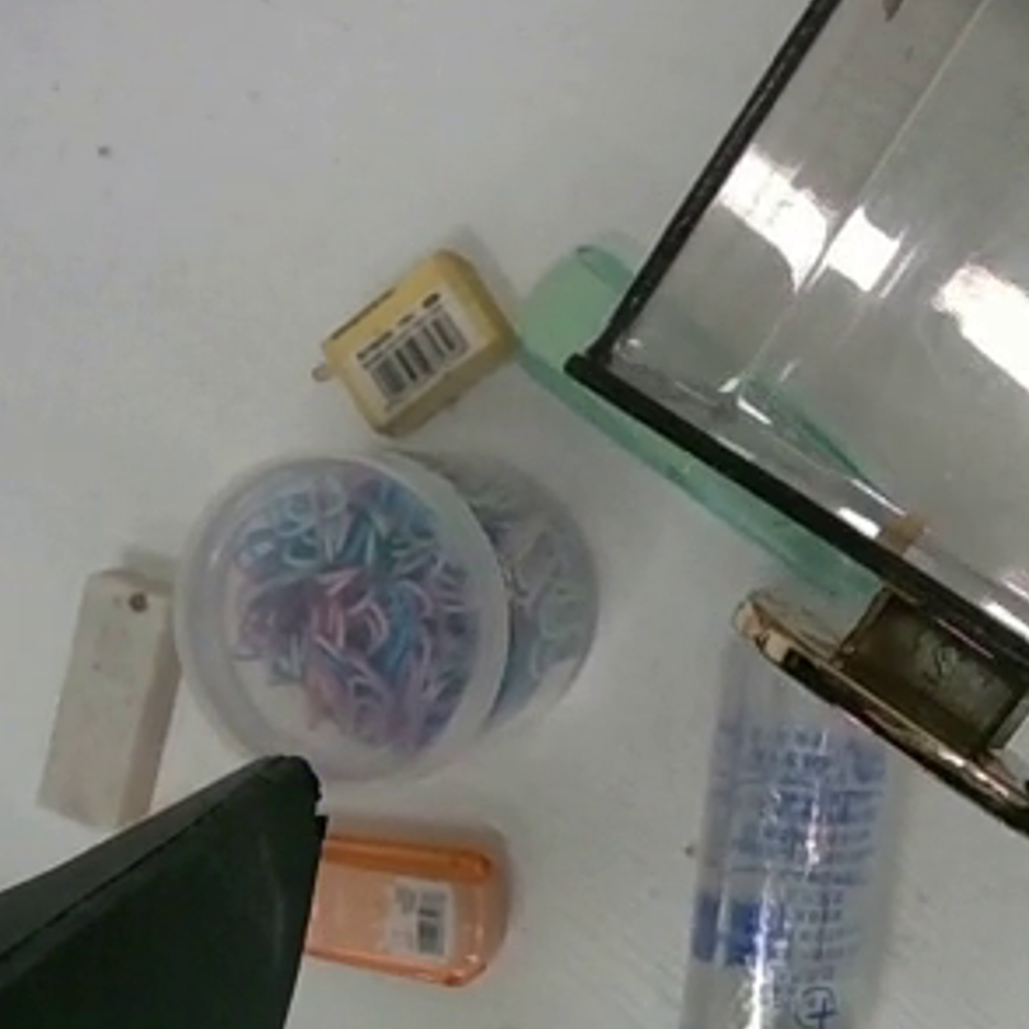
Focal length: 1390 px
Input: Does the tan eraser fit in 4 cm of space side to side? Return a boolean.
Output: true
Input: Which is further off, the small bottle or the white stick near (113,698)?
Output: the white stick
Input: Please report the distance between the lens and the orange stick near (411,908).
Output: ~27.8 cm
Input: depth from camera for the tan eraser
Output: ~26.7 cm
